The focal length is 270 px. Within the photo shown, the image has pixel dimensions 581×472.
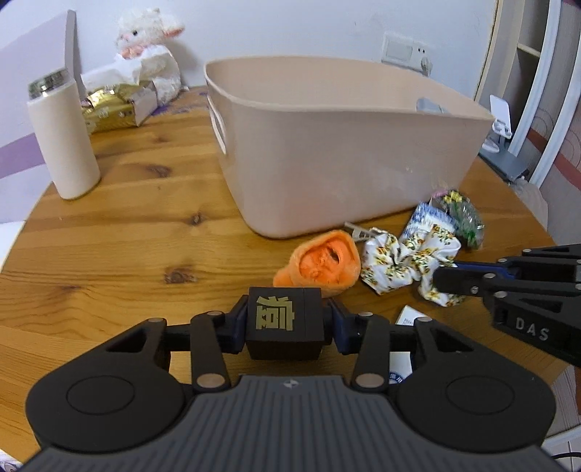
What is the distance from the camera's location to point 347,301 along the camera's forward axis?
0.190m

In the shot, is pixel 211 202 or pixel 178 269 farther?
pixel 211 202

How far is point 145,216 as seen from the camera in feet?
0.775

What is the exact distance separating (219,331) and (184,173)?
23.6 centimetres

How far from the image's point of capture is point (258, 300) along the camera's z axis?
5.13 inches

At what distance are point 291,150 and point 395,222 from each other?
147mm

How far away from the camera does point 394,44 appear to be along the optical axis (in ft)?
1.782

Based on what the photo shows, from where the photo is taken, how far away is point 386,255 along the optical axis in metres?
0.189

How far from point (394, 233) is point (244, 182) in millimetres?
145

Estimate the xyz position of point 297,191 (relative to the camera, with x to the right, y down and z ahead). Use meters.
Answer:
(0.004, -0.031, 0.181)

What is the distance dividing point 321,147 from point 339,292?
0.312 ft

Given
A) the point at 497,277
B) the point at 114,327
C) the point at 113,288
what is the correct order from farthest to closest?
the point at 113,288
the point at 114,327
the point at 497,277

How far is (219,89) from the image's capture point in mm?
154

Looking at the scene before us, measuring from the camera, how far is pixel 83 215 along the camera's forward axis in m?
0.231

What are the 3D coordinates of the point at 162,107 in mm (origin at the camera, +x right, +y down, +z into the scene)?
(-253, -255, 448)

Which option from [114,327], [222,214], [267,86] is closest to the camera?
[114,327]

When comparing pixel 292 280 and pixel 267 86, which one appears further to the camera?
pixel 267 86

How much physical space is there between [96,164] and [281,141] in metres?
0.268

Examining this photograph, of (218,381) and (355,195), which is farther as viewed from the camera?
(355,195)

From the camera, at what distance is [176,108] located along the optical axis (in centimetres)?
44.1

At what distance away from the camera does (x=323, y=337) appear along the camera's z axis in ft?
0.383

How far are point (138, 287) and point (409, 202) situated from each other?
0.252 m

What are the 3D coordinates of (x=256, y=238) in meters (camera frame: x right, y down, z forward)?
(-0.029, 0.001, 0.227)
